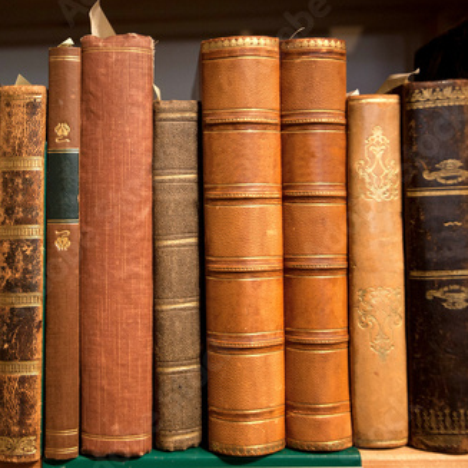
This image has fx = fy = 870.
1. what is distance of the tan leather book at (118, 245) to the camera
I need it in m. Round it. Answer in JSON.
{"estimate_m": 0.44}
2. Find the depth of the point at (318, 95). I need it in m. Round it. Answer in JSON.
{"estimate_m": 0.44}
3. Along the viewing direction, how far away is the point at (95, 45) (m)? Round it. Answer in JSON.
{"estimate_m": 0.44}
4. What's the depth to the point at (341, 108) (m)? Round it. Answer in JSON.
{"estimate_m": 0.44}
